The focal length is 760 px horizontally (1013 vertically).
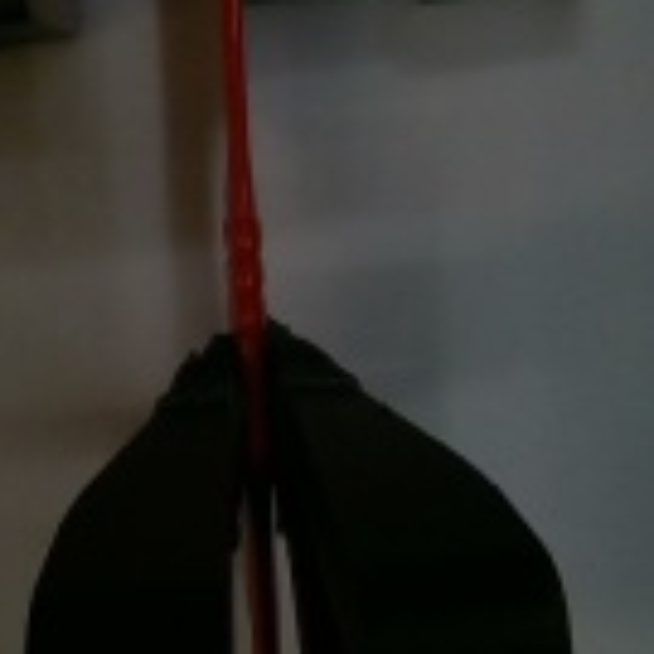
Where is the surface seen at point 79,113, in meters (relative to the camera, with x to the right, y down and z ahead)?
(-0.048, -0.031, 0.142)

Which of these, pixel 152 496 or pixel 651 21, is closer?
pixel 152 496

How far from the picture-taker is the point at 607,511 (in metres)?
0.167

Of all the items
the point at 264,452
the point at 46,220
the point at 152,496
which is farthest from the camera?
the point at 46,220

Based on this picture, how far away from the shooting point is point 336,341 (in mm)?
155

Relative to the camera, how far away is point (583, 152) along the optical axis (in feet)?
0.505

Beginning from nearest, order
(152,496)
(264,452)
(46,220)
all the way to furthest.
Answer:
1. (152,496)
2. (264,452)
3. (46,220)

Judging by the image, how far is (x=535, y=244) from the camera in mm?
156

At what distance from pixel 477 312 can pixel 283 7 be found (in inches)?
2.33

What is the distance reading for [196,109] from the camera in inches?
5.69

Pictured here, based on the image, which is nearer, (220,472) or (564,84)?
(220,472)

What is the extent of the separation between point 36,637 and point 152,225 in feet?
0.286

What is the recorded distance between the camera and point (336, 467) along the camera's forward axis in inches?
3.63

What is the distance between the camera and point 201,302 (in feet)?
0.495

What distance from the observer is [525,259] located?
0.156m

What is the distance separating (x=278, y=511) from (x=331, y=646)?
18 millimetres

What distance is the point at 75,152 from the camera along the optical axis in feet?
0.470

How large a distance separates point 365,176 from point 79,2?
0.200 feet

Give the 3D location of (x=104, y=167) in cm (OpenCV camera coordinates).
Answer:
(-4.4, -2.4, 14.4)

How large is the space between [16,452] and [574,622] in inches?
4.75

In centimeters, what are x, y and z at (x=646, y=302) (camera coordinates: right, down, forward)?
(6.3, -0.4, 16.0)

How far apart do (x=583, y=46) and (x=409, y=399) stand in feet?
0.200

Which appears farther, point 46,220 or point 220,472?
point 46,220
